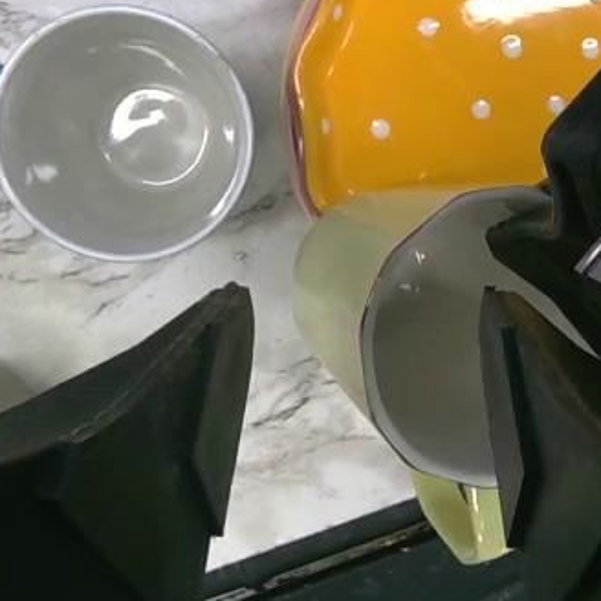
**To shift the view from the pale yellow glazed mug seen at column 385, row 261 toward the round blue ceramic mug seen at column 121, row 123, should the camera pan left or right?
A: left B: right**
A

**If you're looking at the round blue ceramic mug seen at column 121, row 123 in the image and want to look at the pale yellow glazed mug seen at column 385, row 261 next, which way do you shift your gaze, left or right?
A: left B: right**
B

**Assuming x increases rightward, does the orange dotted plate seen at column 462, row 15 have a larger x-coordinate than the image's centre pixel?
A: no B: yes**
B

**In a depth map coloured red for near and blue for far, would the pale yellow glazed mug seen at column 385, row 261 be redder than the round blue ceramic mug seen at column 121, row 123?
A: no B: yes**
B

